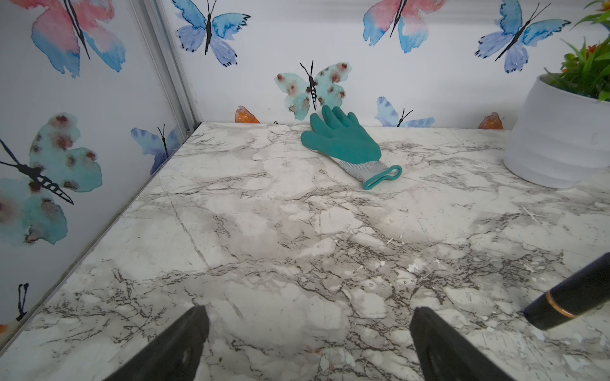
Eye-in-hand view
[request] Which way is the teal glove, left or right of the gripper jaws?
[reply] right
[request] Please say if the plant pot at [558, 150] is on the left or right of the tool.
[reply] right
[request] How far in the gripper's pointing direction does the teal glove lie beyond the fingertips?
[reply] 295 millimetres
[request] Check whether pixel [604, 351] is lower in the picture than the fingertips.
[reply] yes
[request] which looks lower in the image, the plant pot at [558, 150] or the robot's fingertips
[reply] the robot's fingertips
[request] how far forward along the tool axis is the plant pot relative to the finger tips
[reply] 195 millimetres
